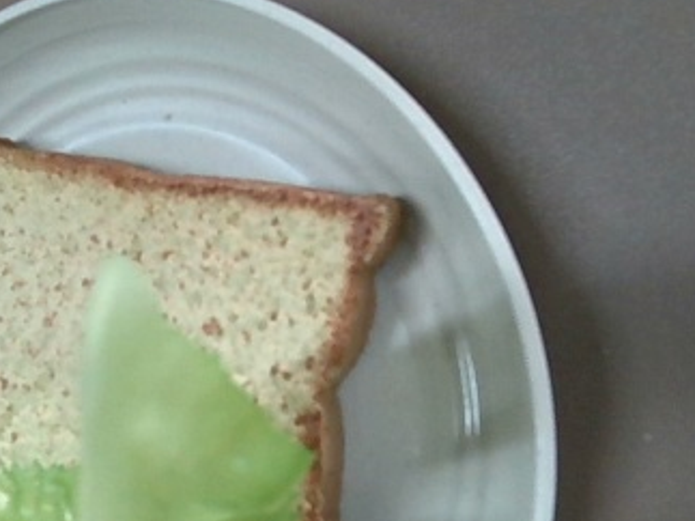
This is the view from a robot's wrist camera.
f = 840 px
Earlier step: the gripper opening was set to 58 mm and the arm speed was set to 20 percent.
Q: For this image, is the beige plate at 480,407 less than 11 in away from the camera? Answer yes or no.
A: Yes
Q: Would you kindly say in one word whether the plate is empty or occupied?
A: Occupied
Q: The beige plate at 480,407 from the point at 177,472, distance?
A: 2.7 in
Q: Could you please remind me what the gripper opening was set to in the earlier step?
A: The gripper opening was set to 58 mm.
Q: How far is the surface at 91,113 beyond the surface at 369,513 as seen from the camera?
A: 1.2 in
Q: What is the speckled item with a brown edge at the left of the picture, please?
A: A slice of bread.
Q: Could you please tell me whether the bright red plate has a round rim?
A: Yes, but it's pale grey-white, not red.
Q: Which one is deeper in the image, the point at 177,472 or the surface at 592,190?
A: The surface at 592,190
